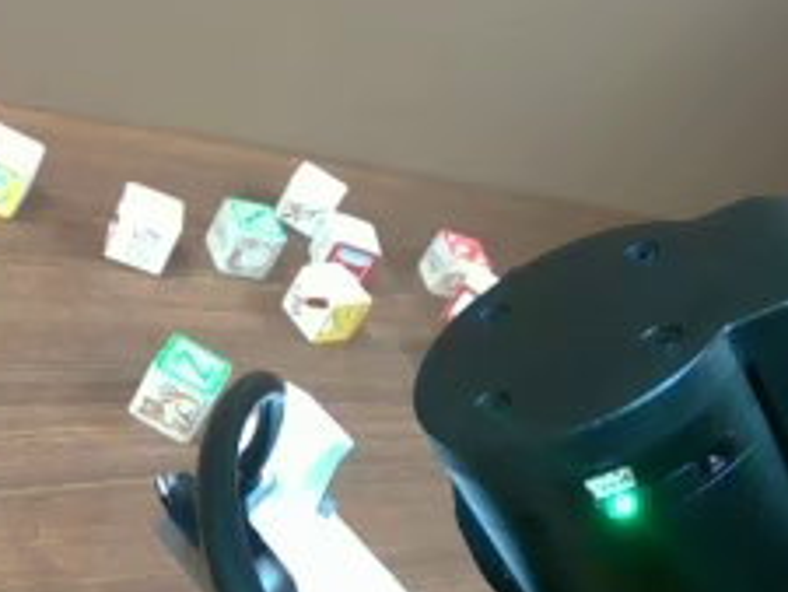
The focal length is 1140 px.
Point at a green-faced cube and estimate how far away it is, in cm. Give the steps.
Position in the image: (183, 380)
Edges: (155, 429), (204, 348)
Size in pixels = √((204 − 155)² + (429 − 348)²) = 95 px
Real size ≈ 4.1 cm
Depth = focal length × real size / size in pixels = 1140 × 4.1 / 95 = 49.2 cm
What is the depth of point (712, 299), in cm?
16.9
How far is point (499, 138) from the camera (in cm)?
84.7
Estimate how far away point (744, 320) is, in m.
0.162
